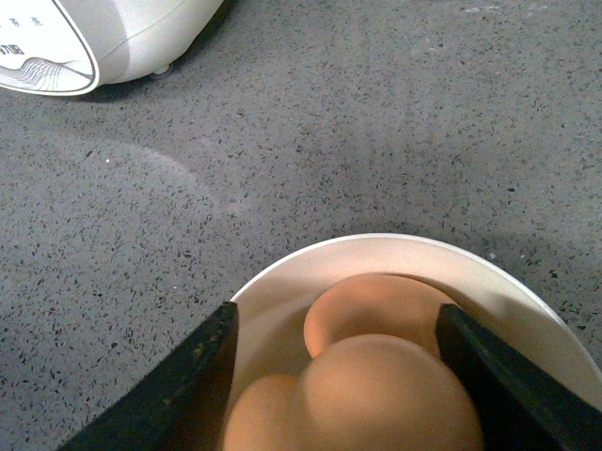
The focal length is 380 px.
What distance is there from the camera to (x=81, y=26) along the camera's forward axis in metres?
0.192

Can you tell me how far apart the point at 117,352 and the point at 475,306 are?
15.9cm

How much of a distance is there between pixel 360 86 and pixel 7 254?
235 mm

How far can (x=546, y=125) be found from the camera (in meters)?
0.183

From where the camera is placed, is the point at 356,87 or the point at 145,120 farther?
the point at 145,120

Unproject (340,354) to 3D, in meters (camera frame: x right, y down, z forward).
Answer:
(0.009, 0.030, 0.089)

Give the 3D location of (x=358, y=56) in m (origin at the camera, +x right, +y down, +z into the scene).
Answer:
(0.036, -0.109, 0.235)

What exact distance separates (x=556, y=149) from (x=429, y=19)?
0.121m

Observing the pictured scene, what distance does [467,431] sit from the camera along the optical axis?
2.93 inches

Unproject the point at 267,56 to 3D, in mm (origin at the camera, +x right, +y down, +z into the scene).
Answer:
(-23, -118, 254)

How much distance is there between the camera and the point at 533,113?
7.40 inches

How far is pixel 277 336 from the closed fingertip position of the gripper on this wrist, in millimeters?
44

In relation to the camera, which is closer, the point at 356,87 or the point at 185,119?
the point at 356,87

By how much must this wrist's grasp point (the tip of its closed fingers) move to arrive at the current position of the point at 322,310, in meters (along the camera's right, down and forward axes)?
(-0.001, 0.005, 0.027)

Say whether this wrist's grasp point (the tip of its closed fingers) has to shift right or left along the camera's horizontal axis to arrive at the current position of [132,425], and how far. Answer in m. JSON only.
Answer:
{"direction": "left", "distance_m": 0.034}

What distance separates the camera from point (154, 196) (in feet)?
0.716

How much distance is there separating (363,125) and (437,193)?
2.31 inches

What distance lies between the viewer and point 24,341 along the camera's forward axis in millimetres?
193

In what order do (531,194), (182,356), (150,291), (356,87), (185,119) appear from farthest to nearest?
(185,119)
(356,87)
(150,291)
(531,194)
(182,356)

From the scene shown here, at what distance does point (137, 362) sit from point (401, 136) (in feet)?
0.567

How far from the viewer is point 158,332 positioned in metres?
0.178

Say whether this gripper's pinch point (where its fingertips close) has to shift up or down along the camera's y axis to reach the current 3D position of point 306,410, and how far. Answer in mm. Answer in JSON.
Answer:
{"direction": "down", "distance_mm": 18}

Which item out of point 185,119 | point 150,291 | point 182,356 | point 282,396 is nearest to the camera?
point 182,356

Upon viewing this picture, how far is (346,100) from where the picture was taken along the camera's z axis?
0.722 feet

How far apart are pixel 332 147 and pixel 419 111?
52 millimetres

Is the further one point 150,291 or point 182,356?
point 150,291

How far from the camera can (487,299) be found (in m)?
0.117
